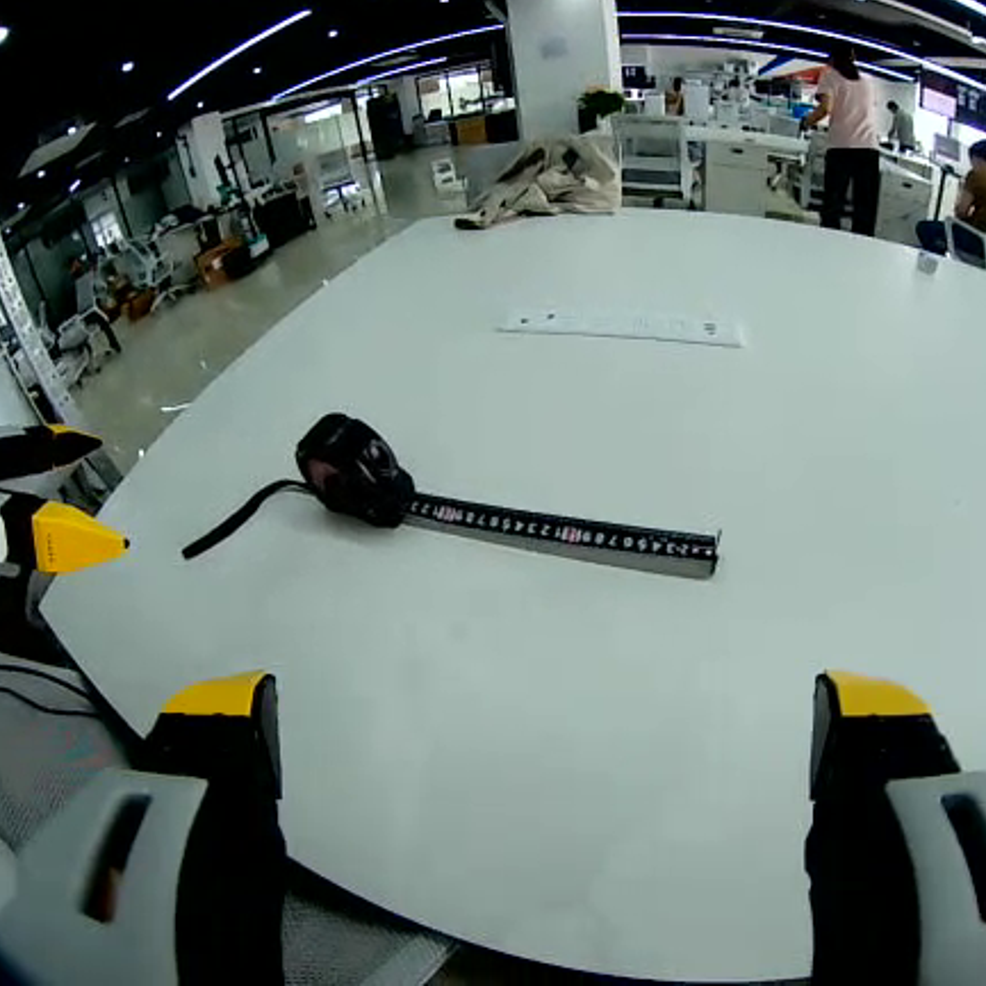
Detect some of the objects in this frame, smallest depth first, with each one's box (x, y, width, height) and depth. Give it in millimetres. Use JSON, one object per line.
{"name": "black tape measure", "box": [182, 414, 538, 164], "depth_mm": 334}
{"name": "white ruler", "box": [499, 307, 246, 41], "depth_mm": 557}
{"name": "beige cloth", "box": [455, 137, 167, 93], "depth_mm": 1056}
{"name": "white office chair", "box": [613, 116, 79, 84], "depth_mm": 2554}
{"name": "green potted plant", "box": [578, 87, 46, 45], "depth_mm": 2966}
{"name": "cardboard box", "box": [196, 241, 45, 48], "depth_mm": 3559}
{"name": "white office chair", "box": [317, 148, 50, 71], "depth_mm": 4632}

